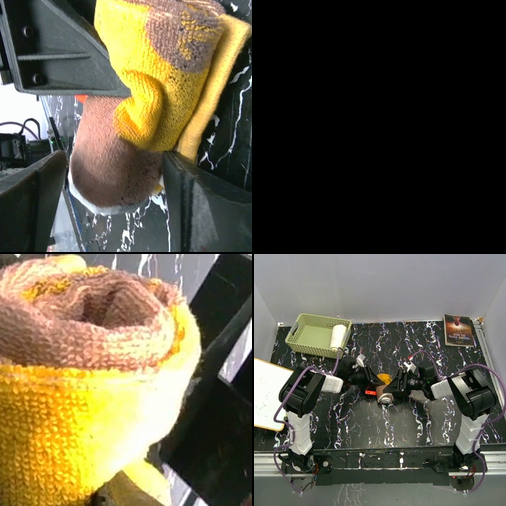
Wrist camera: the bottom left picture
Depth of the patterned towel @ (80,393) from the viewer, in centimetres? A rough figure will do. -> 10
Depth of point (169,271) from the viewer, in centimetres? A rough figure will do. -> 29
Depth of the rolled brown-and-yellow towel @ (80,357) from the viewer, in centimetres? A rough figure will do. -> 10
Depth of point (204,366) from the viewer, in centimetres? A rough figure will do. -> 20
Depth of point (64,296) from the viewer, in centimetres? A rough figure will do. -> 13
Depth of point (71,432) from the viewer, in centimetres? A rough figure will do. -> 10
